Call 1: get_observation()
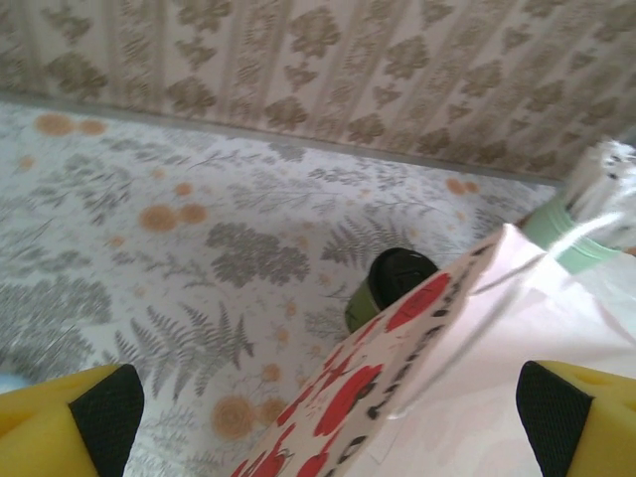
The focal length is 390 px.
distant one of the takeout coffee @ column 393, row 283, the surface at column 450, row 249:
surface at column 450, row 249
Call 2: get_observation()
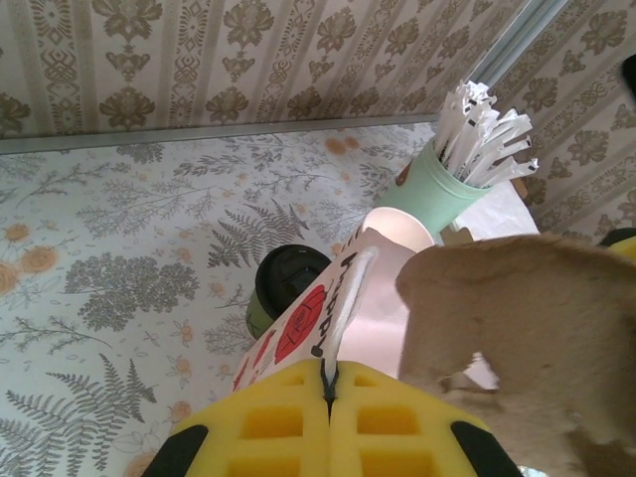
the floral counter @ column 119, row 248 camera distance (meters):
0.433
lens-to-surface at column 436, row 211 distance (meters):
0.536
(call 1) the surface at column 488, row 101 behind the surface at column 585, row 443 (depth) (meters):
0.576
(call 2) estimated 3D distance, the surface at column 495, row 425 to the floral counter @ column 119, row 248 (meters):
0.421
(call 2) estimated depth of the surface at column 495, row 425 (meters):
0.128
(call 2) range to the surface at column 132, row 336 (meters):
0.392
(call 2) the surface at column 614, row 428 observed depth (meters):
0.106
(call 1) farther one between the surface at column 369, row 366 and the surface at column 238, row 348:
surface at column 238, row 348
